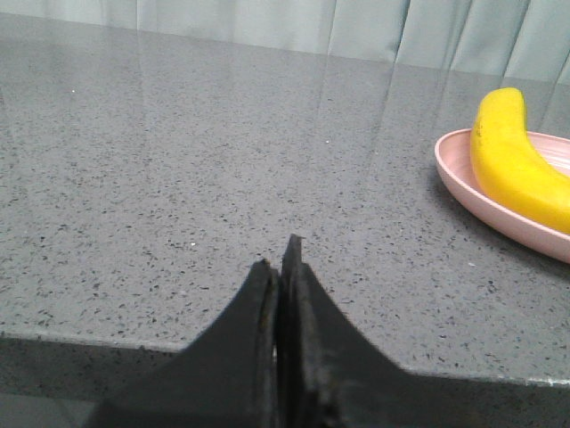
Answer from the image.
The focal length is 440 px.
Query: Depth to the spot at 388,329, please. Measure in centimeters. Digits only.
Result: 19.6
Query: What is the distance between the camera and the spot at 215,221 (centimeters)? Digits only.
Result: 25.6
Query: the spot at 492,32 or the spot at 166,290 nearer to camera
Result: spot at 166,290
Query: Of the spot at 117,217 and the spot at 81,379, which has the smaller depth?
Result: spot at 81,379
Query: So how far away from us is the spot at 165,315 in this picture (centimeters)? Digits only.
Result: 18.9
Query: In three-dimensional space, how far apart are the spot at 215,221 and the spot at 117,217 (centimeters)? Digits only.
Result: 5.5
